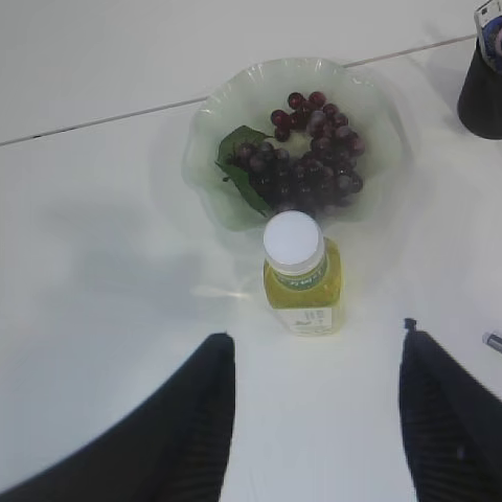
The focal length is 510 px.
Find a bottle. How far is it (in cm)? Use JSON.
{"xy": [302, 264], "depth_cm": 33.1}
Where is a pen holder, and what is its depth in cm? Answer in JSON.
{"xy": [498, 104], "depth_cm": 51.9}
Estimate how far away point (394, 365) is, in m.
0.494
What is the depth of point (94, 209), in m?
0.589
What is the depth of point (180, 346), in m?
0.521
